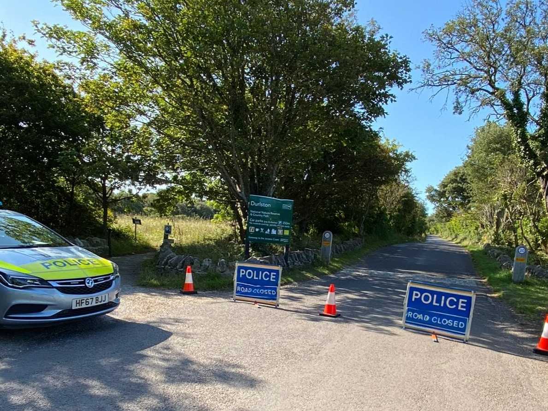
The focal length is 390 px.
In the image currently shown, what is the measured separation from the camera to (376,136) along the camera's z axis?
16.0 metres

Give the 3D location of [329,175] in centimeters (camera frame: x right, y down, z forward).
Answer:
(284, -155, 2014)

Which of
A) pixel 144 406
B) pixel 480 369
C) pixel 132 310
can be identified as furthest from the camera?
pixel 132 310

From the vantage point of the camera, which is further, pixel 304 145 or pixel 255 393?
pixel 304 145

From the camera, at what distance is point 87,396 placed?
12.3 ft

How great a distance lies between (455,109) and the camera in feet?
46.0

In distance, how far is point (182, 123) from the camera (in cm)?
1315

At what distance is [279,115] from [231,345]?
1004cm

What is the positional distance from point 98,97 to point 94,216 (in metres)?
5.92

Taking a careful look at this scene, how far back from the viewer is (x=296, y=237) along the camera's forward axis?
1819cm

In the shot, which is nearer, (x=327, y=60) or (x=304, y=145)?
(x=327, y=60)

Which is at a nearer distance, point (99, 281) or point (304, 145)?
point (99, 281)

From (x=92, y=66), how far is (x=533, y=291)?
1510cm

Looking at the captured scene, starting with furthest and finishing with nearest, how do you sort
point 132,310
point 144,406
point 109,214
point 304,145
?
1. point 109,214
2. point 304,145
3. point 132,310
4. point 144,406

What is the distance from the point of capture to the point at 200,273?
33.8 feet

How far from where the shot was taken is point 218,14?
1116 centimetres

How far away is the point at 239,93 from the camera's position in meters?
13.1

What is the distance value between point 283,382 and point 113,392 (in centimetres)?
174

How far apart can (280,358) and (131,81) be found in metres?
11.0

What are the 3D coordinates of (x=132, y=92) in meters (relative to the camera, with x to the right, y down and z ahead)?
(-4.70, -3.76, 13.09)

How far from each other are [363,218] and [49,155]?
2059 cm

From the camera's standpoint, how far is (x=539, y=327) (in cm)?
755

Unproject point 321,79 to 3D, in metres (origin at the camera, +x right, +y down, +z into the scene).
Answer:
(1.52, -3.98, 12.45)
